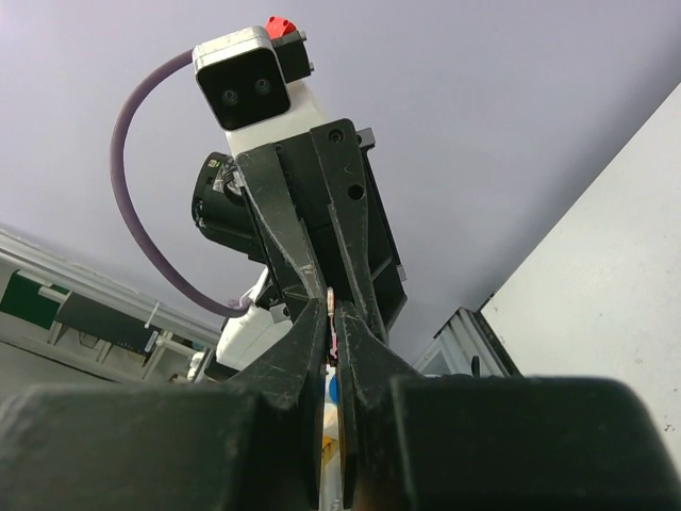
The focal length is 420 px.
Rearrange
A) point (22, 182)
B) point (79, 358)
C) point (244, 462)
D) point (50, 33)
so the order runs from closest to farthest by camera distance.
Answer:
point (244, 462), point (50, 33), point (22, 182), point (79, 358)

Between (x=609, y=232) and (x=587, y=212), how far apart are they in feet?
0.225

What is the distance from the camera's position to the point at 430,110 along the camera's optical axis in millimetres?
682

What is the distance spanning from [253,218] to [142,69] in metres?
0.530

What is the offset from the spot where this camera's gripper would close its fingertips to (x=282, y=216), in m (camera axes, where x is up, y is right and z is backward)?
(0.037, -0.024, -0.051)

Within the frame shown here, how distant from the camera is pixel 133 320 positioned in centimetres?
83.3

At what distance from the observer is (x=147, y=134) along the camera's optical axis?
663 millimetres

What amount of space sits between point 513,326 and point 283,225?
63.2cm

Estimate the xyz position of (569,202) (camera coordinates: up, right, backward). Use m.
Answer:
(0.096, 0.431, -0.774)

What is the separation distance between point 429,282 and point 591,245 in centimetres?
28.9

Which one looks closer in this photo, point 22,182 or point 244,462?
point 244,462

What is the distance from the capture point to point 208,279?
78.6cm

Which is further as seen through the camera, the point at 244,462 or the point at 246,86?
the point at 246,86

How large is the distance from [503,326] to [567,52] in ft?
1.513

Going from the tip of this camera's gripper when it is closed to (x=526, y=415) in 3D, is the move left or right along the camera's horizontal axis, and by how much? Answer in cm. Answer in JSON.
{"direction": "right", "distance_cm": 1.7}

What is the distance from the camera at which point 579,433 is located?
0.031m

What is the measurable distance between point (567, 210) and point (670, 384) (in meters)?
0.391

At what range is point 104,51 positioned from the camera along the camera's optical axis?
607 millimetres

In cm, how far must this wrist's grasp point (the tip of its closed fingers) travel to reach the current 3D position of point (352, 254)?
4.9

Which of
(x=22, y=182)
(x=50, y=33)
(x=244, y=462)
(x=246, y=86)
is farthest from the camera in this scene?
(x=22, y=182)

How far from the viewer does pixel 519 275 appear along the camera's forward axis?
0.766m

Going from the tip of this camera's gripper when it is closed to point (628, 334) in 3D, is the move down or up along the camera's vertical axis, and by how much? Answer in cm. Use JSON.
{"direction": "down", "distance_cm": 8.5}

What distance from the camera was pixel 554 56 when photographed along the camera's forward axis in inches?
25.95

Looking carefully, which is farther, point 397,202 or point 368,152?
point 397,202

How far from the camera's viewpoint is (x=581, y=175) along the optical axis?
2.464 ft

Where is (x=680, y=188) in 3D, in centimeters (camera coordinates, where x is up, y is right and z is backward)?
(8.9, 46.9, -56.7)

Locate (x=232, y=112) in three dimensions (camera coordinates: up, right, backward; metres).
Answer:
(0.077, -0.058, -0.228)
